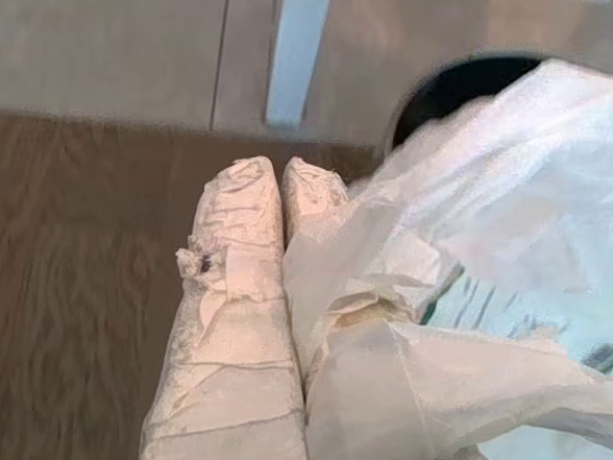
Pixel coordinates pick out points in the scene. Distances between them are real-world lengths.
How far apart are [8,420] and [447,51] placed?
2.234 feet

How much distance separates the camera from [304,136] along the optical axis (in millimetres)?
808

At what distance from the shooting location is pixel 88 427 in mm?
651

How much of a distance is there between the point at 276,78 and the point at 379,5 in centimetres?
26.2

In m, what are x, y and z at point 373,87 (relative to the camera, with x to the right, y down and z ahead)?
(0.080, -0.177, 0.850)

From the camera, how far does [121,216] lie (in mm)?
735

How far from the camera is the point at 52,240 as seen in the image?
2.340 feet

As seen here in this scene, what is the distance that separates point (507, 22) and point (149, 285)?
585mm

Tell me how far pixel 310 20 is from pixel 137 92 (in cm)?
26.6

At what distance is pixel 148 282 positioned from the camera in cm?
71.2

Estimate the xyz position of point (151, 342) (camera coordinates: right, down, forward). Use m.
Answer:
(-0.163, 0.117, 0.688)

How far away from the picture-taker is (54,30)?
0.81m

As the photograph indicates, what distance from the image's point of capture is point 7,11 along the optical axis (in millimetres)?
815

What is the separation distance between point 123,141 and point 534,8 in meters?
0.58

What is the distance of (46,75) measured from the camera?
788 millimetres

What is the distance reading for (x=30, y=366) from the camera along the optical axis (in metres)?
0.66

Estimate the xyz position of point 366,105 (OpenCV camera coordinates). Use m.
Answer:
(0.070, -0.152, 0.837)
